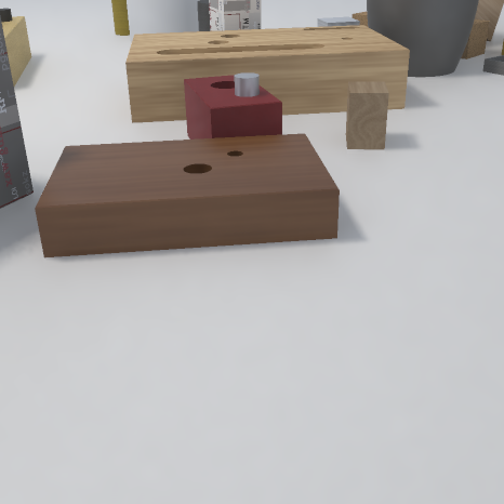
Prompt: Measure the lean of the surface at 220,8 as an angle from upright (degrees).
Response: 0

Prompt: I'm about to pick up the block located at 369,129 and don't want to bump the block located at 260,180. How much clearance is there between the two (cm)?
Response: 5

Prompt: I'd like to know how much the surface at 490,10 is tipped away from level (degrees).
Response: 90

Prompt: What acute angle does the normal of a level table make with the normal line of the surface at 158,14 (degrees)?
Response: 90

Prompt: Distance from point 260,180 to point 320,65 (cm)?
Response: 18

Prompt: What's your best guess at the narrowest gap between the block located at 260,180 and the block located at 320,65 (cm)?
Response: 11

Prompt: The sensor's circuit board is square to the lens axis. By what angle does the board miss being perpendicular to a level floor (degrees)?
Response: 28

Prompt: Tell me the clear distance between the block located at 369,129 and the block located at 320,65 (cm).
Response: 5

